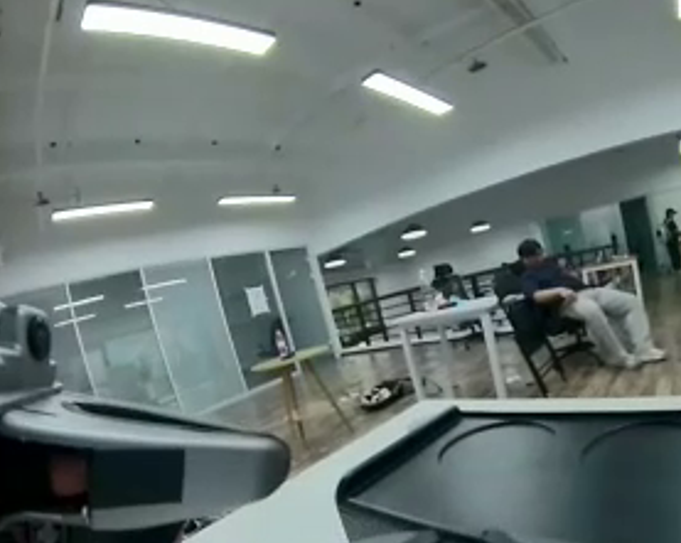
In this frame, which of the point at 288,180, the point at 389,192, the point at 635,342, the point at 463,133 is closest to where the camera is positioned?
the point at 635,342

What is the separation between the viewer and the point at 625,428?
161mm

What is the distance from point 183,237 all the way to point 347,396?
146.04 inches

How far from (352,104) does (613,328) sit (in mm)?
3891

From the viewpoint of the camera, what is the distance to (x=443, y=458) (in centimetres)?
21.5

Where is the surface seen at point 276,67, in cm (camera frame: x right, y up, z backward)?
(-69.6, 199.7, -368.9)

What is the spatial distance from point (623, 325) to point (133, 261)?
19.254ft

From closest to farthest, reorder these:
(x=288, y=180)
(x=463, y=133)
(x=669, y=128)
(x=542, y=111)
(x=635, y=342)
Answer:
(x=635, y=342) → (x=669, y=128) → (x=542, y=111) → (x=463, y=133) → (x=288, y=180)

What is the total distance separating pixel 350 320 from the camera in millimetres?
5856

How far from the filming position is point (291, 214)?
265.27 inches

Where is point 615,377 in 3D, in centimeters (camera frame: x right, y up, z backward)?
(183.8, -67.4, -196.3)

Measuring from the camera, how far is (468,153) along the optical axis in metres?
4.455

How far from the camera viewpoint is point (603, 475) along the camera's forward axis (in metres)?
0.130

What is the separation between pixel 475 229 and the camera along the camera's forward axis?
16.776 feet

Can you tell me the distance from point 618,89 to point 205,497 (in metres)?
4.637

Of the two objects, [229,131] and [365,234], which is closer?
[229,131]

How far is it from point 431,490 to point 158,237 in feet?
20.062

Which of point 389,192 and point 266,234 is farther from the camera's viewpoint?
point 266,234

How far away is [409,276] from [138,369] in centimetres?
396.9

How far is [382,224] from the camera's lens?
18.229 feet

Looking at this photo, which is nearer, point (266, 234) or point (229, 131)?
point (229, 131)

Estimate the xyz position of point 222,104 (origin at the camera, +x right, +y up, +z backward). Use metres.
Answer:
(-1.313, 1.793, -4.105)

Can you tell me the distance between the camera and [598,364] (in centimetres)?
228.0
